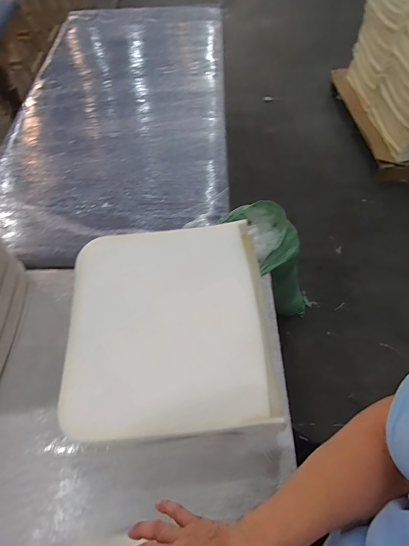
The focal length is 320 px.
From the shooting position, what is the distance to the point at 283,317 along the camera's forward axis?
1.515 meters

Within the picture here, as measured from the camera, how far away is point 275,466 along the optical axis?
69.0cm

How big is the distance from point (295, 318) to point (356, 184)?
99.1 cm

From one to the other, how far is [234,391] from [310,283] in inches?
40.38

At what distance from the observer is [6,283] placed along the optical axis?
84.4 centimetres

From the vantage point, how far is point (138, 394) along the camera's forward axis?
66.8cm

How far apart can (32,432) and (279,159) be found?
213.1 cm

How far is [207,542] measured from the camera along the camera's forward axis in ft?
1.273

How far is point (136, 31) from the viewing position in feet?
6.450

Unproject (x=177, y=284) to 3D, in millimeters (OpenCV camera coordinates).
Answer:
(-64, 28, 771)

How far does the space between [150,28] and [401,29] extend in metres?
1.387

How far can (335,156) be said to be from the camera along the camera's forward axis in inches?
81.35

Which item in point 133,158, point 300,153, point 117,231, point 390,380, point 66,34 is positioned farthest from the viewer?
point 300,153

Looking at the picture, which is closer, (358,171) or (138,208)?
(138,208)

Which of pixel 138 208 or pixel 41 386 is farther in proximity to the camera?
pixel 138 208

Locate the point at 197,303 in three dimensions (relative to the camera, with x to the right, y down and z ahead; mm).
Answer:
(-16, 70, 752)

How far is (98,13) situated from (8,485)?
230.8cm

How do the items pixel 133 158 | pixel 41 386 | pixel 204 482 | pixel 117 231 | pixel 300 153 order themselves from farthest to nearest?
pixel 300 153 → pixel 133 158 → pixel 117 231 → pixel 41 386 → pixel 204 482

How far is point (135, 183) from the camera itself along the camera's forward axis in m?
1.121

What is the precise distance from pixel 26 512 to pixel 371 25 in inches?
106.91

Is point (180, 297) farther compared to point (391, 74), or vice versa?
point (391, 74)

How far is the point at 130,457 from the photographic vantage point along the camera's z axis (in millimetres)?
714

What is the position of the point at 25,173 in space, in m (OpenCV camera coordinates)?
(-0.691, -0.382, 1.246)
